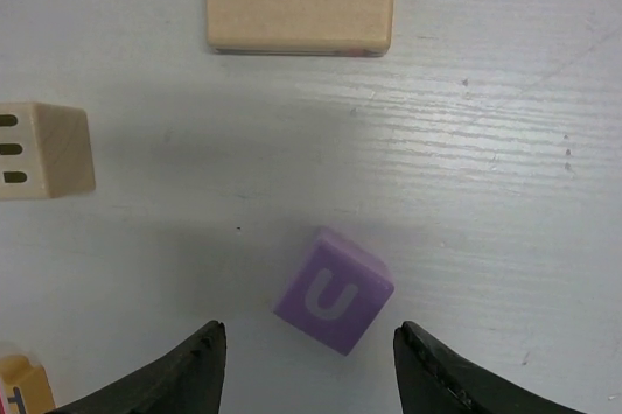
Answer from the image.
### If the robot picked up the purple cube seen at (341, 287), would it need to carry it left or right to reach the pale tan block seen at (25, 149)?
left

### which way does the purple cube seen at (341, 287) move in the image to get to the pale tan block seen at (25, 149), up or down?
up

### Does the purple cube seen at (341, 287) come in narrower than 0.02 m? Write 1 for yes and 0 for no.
0

